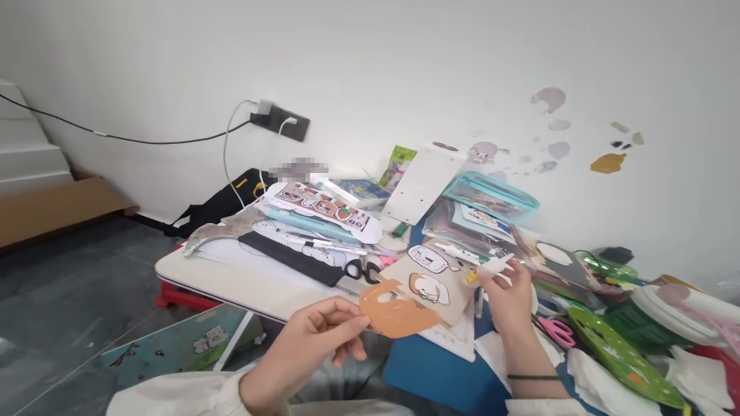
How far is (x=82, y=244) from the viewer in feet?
3.567

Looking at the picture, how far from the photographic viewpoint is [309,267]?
33.6cm

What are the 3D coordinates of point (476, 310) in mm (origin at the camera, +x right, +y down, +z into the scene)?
(170, 218, 376)

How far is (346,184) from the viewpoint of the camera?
524mm

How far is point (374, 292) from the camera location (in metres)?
0.225

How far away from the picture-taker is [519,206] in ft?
2.041

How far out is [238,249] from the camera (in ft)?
1.095

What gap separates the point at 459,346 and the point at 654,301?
395mm

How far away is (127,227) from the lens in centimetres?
118.8

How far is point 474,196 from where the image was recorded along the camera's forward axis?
0.632 meters

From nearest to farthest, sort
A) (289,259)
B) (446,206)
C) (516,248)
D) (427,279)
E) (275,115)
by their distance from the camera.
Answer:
1. (289,259)
2. (427,279)
3. (516,248)
4. (446,206)
5. (275,115)

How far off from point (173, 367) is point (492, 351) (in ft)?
3.094

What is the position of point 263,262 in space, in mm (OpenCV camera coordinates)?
(-148, 102, 324)

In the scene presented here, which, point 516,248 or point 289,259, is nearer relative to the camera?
point 289,259

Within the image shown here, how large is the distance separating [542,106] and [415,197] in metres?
0.400

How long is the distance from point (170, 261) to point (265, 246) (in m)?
0.113

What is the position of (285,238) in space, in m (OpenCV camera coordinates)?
(-0.137, 0.068, 0.386)

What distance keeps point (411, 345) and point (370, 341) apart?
19.0 cm

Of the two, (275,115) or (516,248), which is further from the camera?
(275,115)

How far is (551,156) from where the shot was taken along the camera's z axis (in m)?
0.657

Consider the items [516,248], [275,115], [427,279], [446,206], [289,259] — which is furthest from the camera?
[275,115]

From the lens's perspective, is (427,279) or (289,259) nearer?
(289,259)

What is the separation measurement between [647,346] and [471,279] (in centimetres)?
37.0
